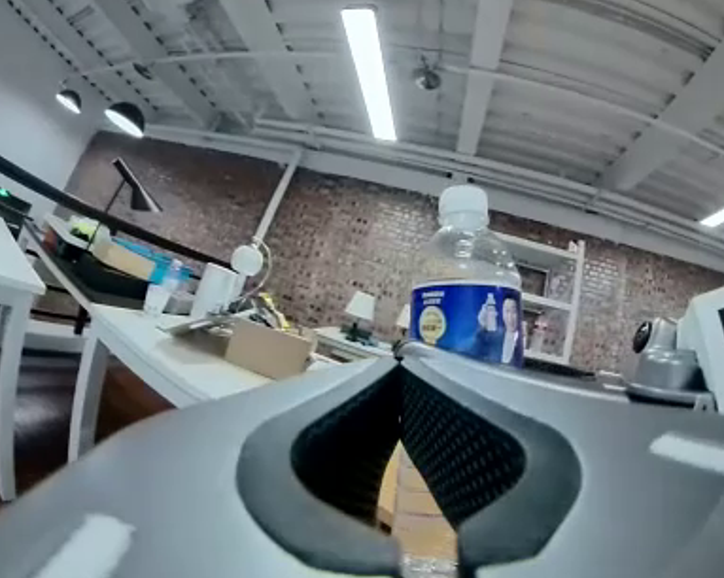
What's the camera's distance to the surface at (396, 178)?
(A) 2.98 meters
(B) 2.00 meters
(A) 2.98 meters
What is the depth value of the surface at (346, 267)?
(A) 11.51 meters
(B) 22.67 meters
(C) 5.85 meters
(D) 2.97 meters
(D) 2.97 meters
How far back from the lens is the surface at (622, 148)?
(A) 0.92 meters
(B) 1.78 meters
(B) 1.78 meters
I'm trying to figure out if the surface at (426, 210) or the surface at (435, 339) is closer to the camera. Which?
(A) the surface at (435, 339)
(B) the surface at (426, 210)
(A) the surface at (435, 339)
